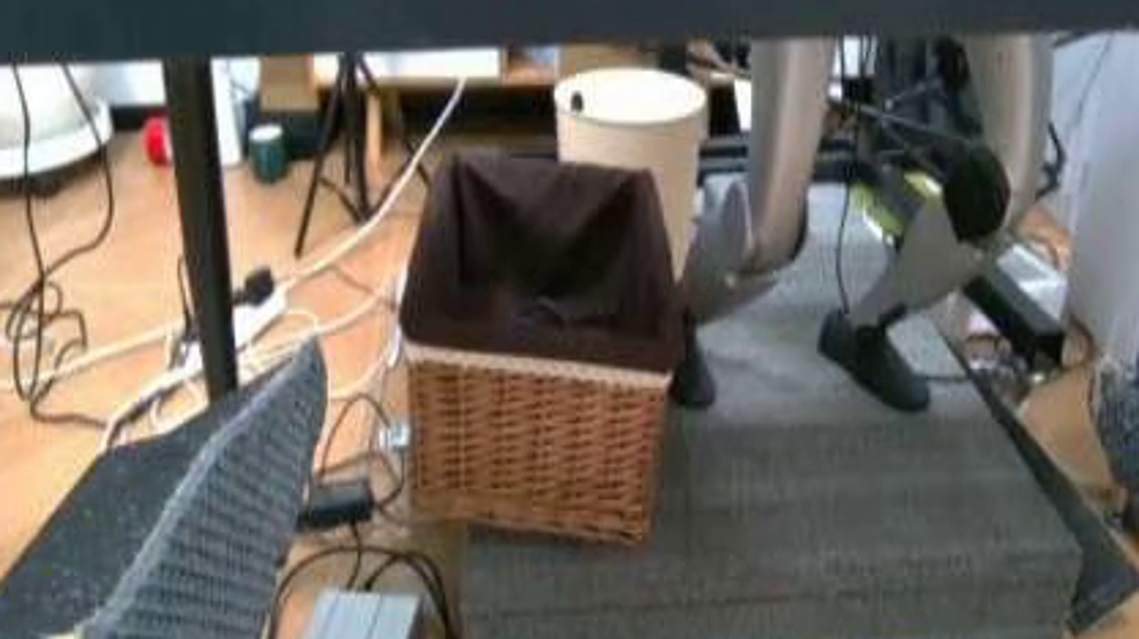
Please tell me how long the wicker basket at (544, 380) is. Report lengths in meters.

About 0.290 m, I think.

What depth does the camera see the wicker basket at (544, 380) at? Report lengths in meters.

Looks like 0.996 m.

